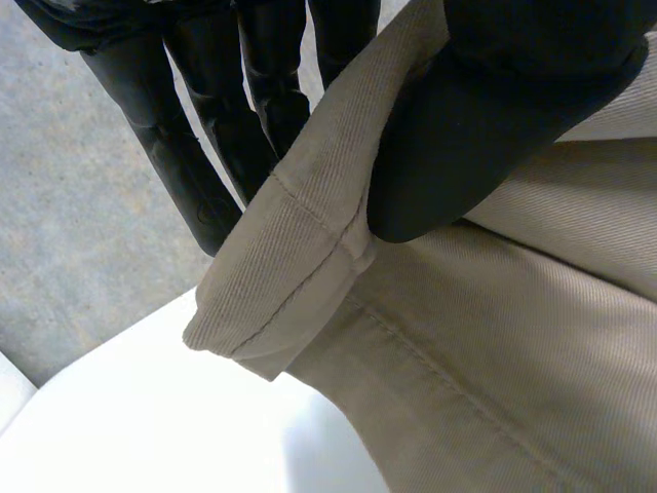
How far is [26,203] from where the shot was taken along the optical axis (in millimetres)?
524

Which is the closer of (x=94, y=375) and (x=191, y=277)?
(x=94, y=375)

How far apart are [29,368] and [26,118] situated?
34.0 centimetres

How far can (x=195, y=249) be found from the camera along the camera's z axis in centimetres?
59.3

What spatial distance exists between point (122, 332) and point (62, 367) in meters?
0.10

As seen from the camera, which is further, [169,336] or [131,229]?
[131,229]

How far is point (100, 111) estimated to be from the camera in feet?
1.72

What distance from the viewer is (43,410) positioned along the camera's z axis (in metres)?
0.46

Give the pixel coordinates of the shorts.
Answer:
(299,278)

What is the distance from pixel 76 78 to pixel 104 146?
0.286 ft

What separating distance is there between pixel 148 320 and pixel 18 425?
178mm

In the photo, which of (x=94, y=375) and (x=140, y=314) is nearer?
(x=94, y=375)

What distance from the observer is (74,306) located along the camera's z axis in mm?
565

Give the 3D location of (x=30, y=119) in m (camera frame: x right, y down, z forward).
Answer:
(-0.380, -0.165, 0.507)

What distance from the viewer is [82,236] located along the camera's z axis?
550mm

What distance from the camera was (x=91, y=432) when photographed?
1.116 feet

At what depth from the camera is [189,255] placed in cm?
59.3

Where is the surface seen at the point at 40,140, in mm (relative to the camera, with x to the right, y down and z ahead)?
(-372, -142, 514)
